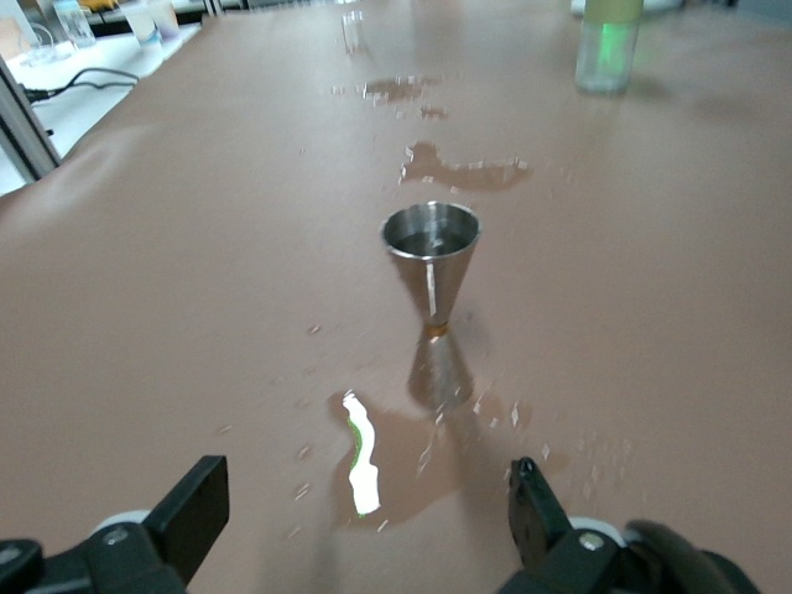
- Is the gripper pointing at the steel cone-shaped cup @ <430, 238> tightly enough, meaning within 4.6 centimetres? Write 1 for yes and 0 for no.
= 0
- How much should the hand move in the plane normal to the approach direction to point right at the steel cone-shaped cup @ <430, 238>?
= right 2.6 centimetres, up 8.8 centimetres
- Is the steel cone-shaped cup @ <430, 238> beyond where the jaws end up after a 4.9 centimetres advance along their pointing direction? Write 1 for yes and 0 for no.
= 1
